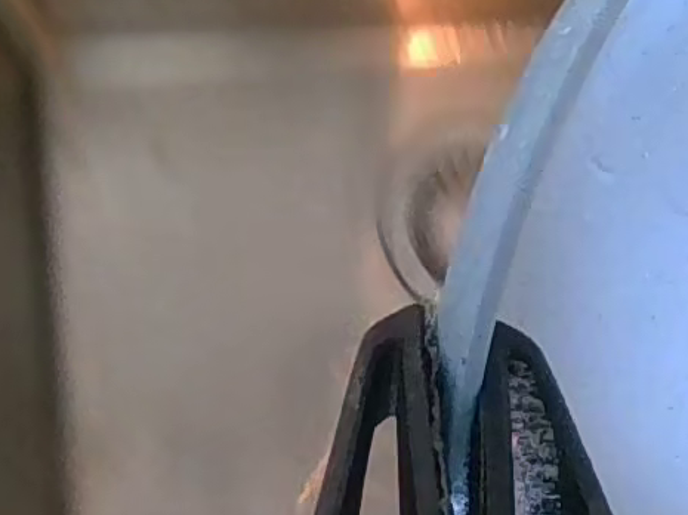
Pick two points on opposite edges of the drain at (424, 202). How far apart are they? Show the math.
Real size ≈ 8.3 cm
Opposite edges: (400, 282), (444, 142)
Size in the image = √((444 − 400)² + (282 − 142)²) = 147 px
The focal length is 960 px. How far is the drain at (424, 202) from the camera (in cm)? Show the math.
Depth = focal length × real size ÷ size in the image = 960 × 8.3 ÷ 147 = 54.2 cm
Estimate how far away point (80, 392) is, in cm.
50.4
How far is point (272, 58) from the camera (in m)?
0.524
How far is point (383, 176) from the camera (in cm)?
53.1
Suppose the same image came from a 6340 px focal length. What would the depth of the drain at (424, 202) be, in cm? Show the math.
Depth = focal length × real size ÷ size in the image = 6340 × 8.3 ÷ 147 = 358.0 cm
